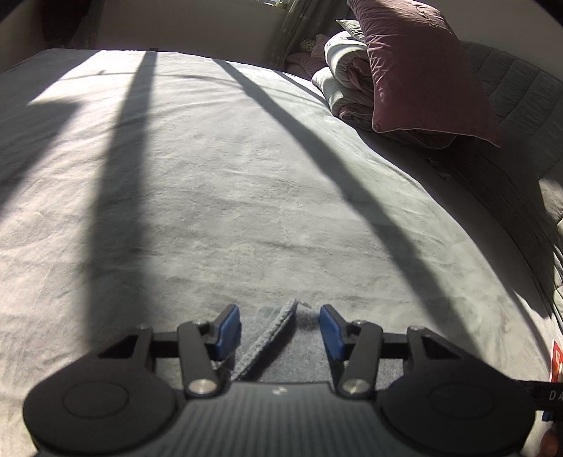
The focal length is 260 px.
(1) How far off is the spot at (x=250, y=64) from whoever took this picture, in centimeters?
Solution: 182.9
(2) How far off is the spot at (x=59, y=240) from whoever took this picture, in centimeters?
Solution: 17.5
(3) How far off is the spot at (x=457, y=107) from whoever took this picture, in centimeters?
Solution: 52.7
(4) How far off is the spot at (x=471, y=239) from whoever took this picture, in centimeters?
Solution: 47.4
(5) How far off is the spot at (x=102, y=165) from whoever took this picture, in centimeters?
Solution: 26.0
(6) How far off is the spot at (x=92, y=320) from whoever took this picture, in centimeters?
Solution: 14.8
